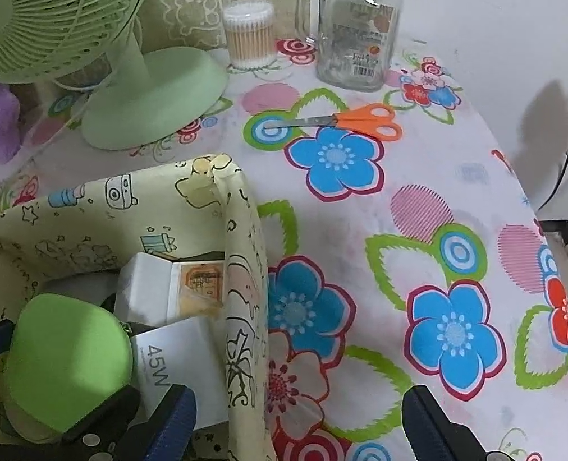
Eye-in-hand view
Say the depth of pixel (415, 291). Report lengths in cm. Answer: Close to 22.7 cm.
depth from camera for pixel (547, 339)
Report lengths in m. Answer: 0.201 m.
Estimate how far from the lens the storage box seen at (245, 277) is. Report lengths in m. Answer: It's about 0.136 m away.
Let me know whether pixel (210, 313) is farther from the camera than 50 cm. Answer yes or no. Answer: No.
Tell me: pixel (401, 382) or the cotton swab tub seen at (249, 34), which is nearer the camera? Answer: Pixel (401, 382) sits closer.
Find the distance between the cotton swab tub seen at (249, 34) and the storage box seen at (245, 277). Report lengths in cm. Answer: About 30.7 cm, straight-line.
